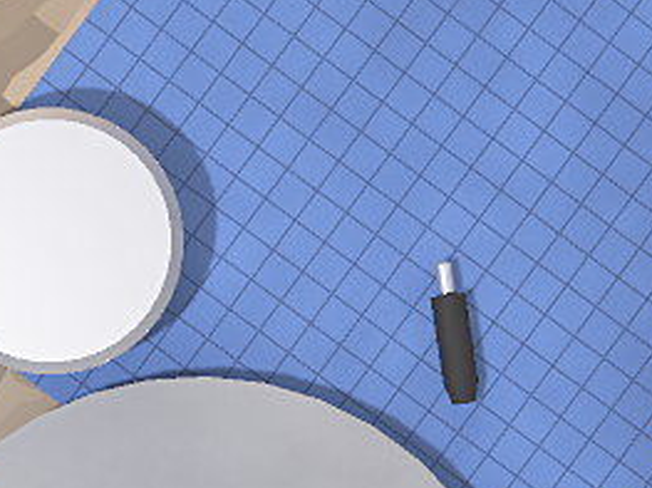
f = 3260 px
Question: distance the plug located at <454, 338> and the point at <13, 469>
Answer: 15.0 centimetres

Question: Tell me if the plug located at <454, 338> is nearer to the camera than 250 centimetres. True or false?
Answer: true

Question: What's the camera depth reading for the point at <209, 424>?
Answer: 105.3 centimetres

